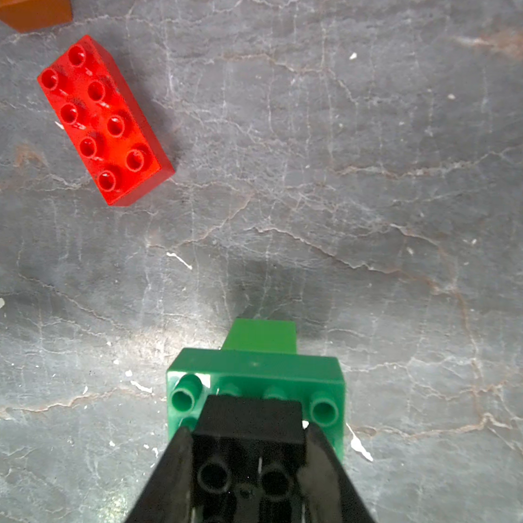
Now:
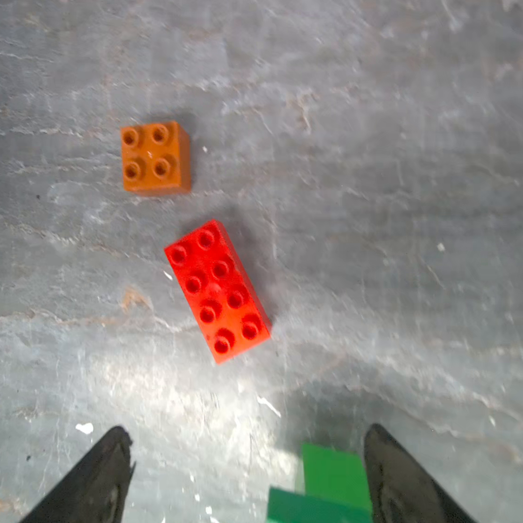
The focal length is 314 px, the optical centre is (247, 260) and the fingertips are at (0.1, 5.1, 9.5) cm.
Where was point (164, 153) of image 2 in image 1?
out of view
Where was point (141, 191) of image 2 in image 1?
[13, 22]
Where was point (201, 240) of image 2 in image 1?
[72, 57]
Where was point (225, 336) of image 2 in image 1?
[110, 170]
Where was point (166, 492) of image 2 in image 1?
[85, 359]
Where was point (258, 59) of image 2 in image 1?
out of view
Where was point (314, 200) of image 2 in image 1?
[211, 13]
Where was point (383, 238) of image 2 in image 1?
[288, 52]
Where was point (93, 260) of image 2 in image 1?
out of view
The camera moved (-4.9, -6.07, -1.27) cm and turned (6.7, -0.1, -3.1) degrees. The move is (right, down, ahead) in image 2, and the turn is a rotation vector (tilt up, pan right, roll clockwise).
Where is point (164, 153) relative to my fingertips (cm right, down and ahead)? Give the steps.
Match in image 1: out of view, so can't triangulate
Depth ≈ 16.5 cm
Right of the camera ≈ -4.4 cm
Down from the camera ≈ -5.3 cm
Offset = (right, down, depth) − fingertips = (-4.4, -5.3, 16.5) − (0.1, 5.1, 9.5) = (-4.5, -10.4, 7.0) cm
Is that point where the fingertips would close? no
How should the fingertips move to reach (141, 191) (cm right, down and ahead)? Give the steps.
Match in image 1: (13, 22)
Lens distortion: small
Without the rotation = (13, 22) rotated by (-6.7, 0.1, 3.1) degrees = (43, 65)
Shift in y = 65 − 191 = -126 px
Pixels from centre = 65 − 260 = -195 px
Depth = (focal length × move down − pixels from centre × move ahead) ÷ shift = (314 × (-6.07) − (-195) × (-1.27)) ÷ (-126) = (-1905.98 − 247.65) ÷ (-126) = -2153.63 ÷ (-126) = 17.1 cm
Right of the camera ≈ -5.8 cm
Down from the camera ≈ -3.5 cm
Offset = (right, down, depth) − fingertips = (-5.8, -3.5, 17.1) − (0.1, 5.1, 9.5) = (-5.9, -8.6, 7.6) cm
Is that point where the fingertips would close? no
